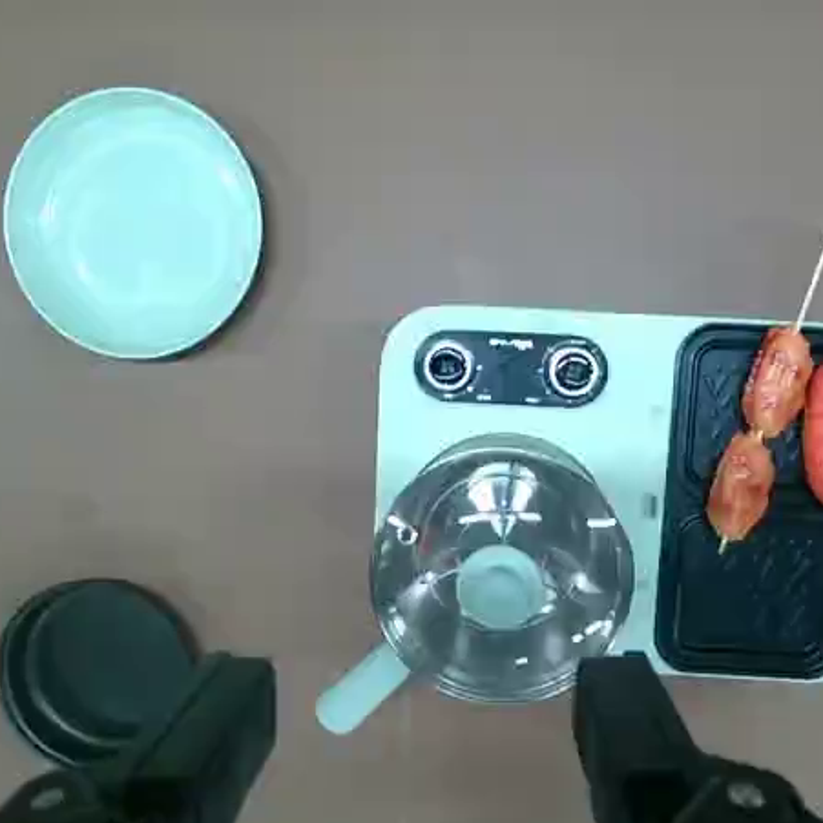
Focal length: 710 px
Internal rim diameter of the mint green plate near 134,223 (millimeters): 184
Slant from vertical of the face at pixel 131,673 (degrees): 86
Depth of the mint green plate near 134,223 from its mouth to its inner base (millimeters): 16
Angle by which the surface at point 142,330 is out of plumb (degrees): 70
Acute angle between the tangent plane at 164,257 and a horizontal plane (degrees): 1
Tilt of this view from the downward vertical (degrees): 8
